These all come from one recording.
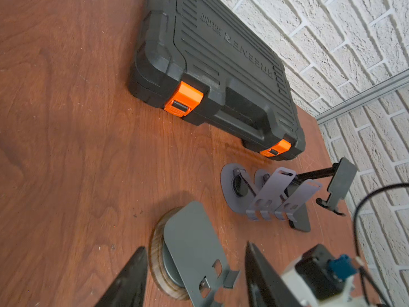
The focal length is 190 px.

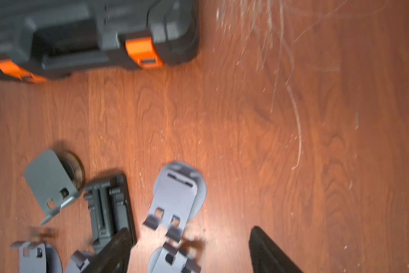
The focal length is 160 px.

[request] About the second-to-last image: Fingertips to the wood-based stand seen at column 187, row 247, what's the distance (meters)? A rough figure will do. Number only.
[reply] 0.13
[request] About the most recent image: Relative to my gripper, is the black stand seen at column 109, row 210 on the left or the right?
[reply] left
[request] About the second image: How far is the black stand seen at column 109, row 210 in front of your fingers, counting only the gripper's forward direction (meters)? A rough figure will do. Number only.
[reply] 0.12
